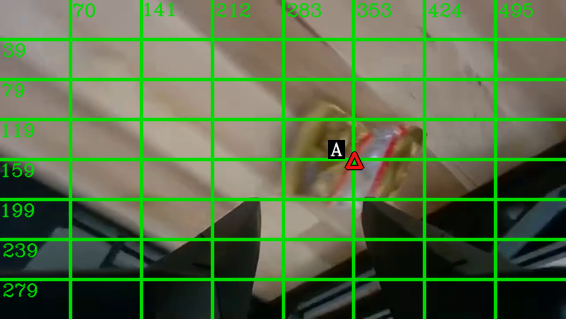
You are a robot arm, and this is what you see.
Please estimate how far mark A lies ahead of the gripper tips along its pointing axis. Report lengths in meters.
0.08m
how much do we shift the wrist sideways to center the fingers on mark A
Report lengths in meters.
Right: 0.03m
